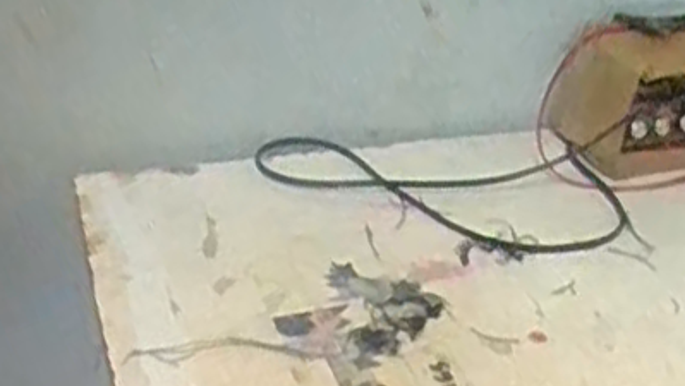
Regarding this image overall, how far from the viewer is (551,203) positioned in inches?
24.31

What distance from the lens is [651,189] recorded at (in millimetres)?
652

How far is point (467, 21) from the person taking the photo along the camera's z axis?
26.28 inches

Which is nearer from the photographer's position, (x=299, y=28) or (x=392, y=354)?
(x=392, y=354)

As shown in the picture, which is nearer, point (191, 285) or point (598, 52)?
point (191, 285)

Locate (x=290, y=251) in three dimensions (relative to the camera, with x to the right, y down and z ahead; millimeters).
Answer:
(-28, 32, 563)

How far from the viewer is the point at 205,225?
58.6 cm

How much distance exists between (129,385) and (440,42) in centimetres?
30.9

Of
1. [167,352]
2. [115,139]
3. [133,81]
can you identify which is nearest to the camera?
[167,352]

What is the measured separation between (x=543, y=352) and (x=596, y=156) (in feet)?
0.58

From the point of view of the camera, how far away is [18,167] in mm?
684

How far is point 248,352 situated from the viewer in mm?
505

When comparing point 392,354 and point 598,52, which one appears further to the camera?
point 598,52

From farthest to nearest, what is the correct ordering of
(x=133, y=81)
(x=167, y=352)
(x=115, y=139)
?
1. (x=115, y=139)
2. (x=133, y=81)
3. (x=167, y=352)

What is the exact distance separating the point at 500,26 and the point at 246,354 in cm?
29.6

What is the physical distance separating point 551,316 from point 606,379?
0.163 ft

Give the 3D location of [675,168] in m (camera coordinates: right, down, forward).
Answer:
(0.216, -0.016, 0.670)

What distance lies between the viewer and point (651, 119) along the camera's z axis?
64.9 cm

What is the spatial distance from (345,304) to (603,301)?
137mm

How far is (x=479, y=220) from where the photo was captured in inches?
23.88

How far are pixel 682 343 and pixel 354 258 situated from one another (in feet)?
0.58

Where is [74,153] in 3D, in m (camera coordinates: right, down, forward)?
(-0.172, -0.025, 0.676)

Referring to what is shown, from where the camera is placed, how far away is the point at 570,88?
65.7 centimetres
